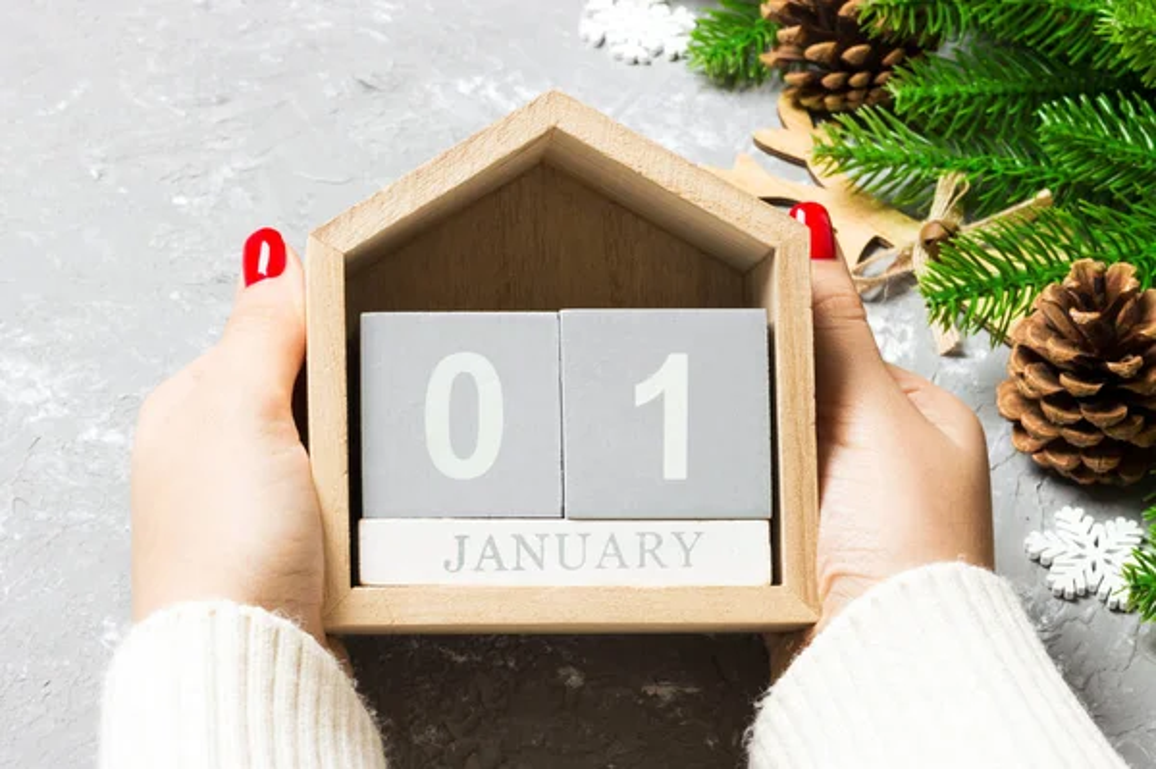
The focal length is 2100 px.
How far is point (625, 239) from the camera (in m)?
0.648
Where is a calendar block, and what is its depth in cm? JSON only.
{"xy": [563, 554], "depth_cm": 59.1}
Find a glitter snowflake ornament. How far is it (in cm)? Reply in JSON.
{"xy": [1085, 556], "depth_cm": 70.5}
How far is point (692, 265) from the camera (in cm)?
65.2
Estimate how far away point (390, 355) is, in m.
0.593
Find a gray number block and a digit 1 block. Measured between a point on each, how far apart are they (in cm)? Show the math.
Gray number block: pixel (461, 415), depth ≈ 59.4 cm
Digit 1 block: pixel (665, 415), depth ≈ 59.5 cm
Difference across the image ≈ 5.8 cm
Depth difference = 59.5 - 59.4 = 0.1 cm
Distance = √(difference across the image² + depth difference²) = √(5.8² + 0.1²) = 5.8 cm
